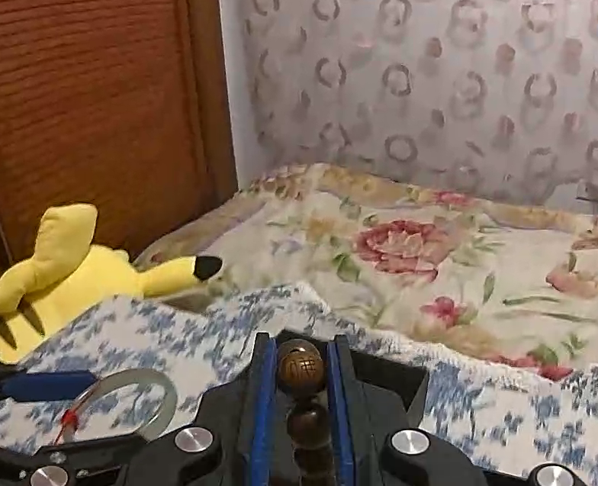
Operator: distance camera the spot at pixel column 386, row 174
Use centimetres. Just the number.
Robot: 223.5
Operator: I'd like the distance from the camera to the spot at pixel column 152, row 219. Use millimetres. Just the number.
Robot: 1299
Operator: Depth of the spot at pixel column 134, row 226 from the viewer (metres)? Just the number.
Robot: 1.236
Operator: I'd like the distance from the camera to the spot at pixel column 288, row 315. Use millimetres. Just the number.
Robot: 824
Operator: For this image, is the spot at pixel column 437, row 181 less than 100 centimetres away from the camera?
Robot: no
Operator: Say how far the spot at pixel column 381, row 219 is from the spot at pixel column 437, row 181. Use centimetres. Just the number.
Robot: 92.5
